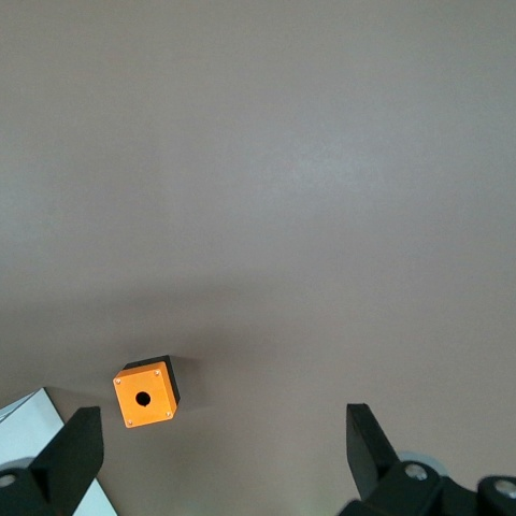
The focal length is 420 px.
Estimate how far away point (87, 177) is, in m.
0.63
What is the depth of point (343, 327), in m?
0.65
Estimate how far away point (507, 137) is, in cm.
60.7
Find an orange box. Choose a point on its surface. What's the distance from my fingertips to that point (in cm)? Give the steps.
Where the fingertips would meet: pixel (224, 411), depth: about 16.4 cm
Orange box: pixel (145, 384), depth: about 60.0 cm
Forward = object depth - fingertip depth = 60.0 - 16.4 = 43.6 cm
Right of the fingertips: about -14.3 cm
Down from the fingertips: about 12.1 cm
Total distance = sqrt(forward^2 + right^2 + down^2) = sqrt(43.6^2 + (-14.3)^2 + 12.1^2) = 47.5 cm
